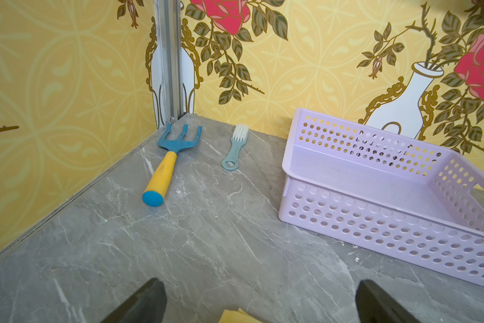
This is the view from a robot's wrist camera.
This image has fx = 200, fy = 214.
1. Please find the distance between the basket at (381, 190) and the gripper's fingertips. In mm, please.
391 mm
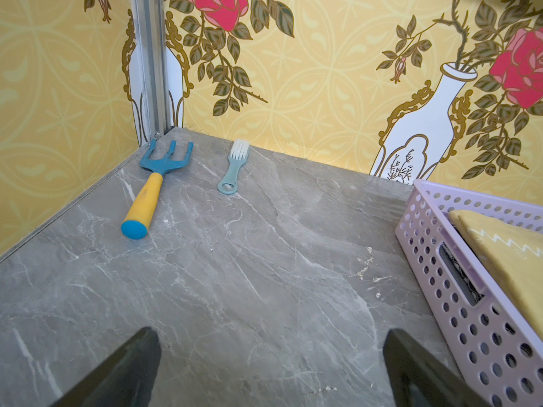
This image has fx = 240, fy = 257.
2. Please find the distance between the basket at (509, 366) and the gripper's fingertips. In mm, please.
200 mm
